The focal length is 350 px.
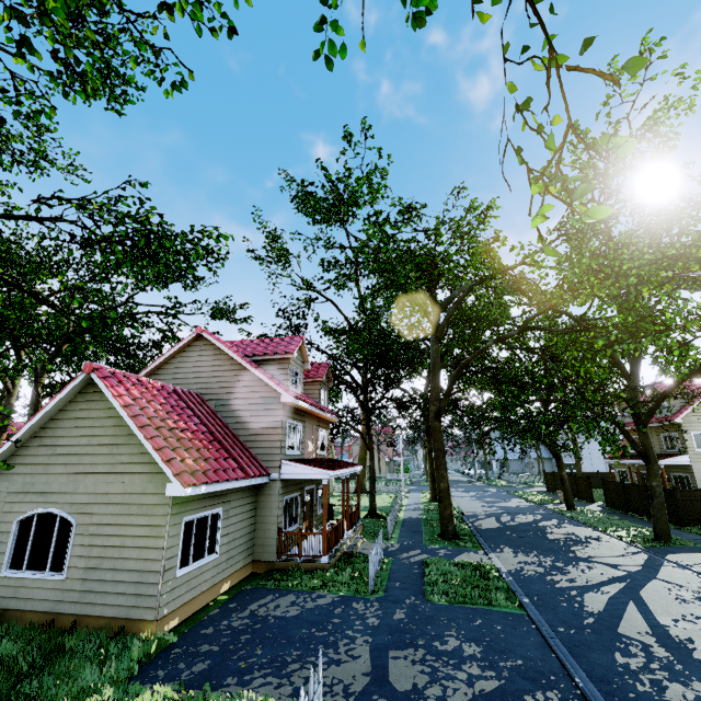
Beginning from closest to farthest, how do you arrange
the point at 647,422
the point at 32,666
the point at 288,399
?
the point at 32,666, the point at 288,399, the point at 647,422

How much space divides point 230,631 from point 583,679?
759 centimetres

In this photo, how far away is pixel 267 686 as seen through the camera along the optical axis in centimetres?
641

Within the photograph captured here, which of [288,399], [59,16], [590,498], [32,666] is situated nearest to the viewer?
[59,16]

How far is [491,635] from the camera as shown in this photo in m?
8.40

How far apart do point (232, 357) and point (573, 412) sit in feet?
56.6

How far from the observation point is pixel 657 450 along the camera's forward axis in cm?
2884

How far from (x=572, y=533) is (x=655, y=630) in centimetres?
1196

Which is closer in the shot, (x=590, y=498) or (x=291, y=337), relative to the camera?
(x=291, y=337)

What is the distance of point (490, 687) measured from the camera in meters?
6.52

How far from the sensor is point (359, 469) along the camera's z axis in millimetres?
20031

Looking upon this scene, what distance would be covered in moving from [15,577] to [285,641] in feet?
24.1

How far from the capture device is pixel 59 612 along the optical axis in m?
8.66

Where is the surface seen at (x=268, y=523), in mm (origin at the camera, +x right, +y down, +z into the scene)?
(-3059, 6468, 13141)

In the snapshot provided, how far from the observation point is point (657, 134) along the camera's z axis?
11.7m

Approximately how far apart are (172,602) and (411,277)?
15.1 meters

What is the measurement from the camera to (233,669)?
22.6 feet

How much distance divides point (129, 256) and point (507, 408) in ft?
69.2

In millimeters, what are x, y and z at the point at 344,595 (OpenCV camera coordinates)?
(-183, 7421, 10625)

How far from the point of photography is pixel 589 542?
17359mm

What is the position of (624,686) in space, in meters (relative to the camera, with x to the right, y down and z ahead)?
(5.21, 6.38, 6.66)

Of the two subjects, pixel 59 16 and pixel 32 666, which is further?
pixel 32 666

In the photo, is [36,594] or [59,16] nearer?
[59,16]
